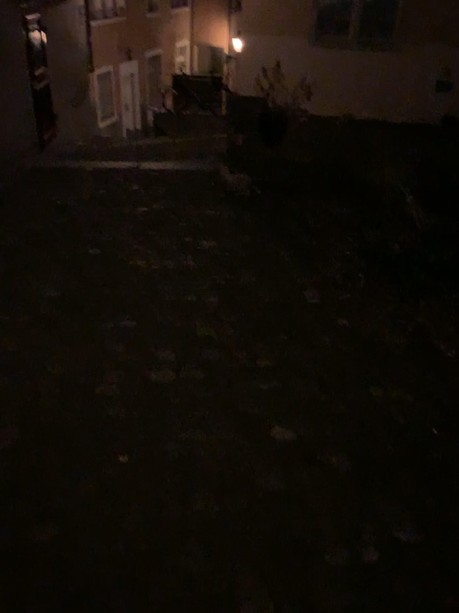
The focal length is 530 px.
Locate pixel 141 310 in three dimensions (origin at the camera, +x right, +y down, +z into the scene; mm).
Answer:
(-451, 20, 2696)

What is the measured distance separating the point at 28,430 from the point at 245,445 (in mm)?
756

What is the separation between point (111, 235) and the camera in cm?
368

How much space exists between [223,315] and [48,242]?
1482 millimetres

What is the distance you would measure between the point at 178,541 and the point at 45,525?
0.38 metres

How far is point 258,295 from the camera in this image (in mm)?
2941

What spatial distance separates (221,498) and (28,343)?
1209mm

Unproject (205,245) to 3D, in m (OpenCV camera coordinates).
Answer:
(-0.16, -0.41, 3.59)

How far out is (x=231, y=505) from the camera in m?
1.60

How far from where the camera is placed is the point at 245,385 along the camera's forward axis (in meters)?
2.17

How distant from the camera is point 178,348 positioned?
2.40m

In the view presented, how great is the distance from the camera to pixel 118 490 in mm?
1625

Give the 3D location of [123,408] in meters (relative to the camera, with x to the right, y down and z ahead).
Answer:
(-0.40, 0.38, 1.99)

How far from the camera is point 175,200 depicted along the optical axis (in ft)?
15.0

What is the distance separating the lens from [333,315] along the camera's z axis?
2.78 metres

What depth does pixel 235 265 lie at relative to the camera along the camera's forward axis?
3305 millimetres

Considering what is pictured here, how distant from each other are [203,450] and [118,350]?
28.8 inches

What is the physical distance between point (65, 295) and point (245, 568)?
1.82m
